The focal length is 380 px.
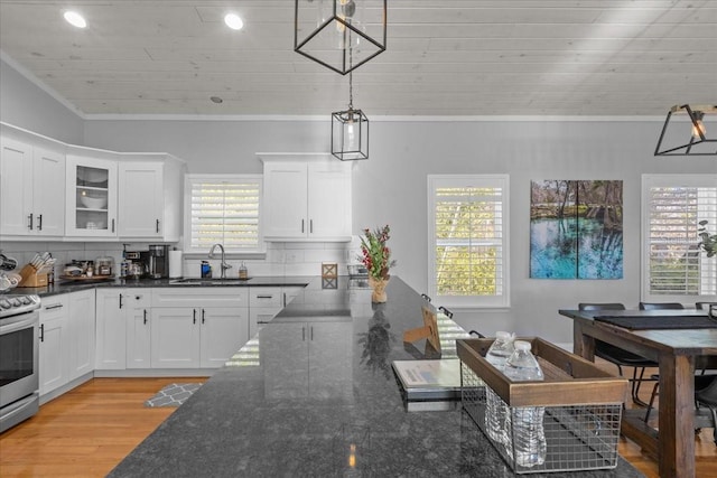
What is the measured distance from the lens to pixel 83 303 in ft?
11.9

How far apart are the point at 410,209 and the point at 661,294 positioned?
10.3 ft

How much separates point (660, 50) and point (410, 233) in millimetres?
2827

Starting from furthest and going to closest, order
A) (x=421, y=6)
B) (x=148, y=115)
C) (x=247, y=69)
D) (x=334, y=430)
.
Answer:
(x=148, y=115)
(x=247, y=69)
(x=421, y=6)
(x=334, y=430)

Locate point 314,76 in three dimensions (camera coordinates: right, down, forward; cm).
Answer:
(-43, -156, 368)

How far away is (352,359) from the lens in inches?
50.9

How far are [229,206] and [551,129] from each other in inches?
157

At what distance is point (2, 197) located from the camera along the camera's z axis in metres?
3.12

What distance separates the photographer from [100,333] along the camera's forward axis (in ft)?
12.5

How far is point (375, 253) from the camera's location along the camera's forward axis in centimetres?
246

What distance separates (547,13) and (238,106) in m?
3.17

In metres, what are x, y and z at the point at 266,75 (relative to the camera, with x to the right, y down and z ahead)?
(-0.88, -1.56, 3.65)

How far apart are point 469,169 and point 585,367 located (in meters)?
4.12

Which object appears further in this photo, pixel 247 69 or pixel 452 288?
pixel 452 288

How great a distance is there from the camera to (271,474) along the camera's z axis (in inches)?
25.3

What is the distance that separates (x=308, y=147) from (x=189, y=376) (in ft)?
9.35

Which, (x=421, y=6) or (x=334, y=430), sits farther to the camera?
(x=421, y=6)

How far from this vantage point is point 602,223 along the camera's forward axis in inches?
179

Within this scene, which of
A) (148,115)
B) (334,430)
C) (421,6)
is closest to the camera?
(334,430)

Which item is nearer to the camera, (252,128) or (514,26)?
(514,26)

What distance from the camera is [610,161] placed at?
181 inches

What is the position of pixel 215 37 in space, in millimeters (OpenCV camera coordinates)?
(-1140, -1610, 3057)

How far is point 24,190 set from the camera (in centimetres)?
332
